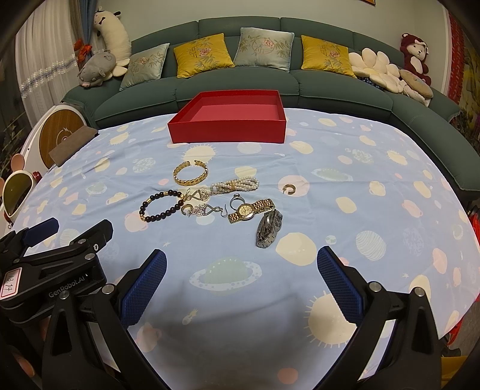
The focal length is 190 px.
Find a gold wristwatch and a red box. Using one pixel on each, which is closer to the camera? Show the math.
Gold wristwatch: at (247, 210), depth ~ 23.4 cm
Red box: at (254, 106), depth ~ 50.1 cm
Comparison: 23.4 < 50.1
Answer: gold wristwatch
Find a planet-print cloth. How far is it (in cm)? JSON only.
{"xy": [247, 316], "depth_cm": 14.8}
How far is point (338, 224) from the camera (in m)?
0.214
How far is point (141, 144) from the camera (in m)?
0.390
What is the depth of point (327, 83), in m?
0.845
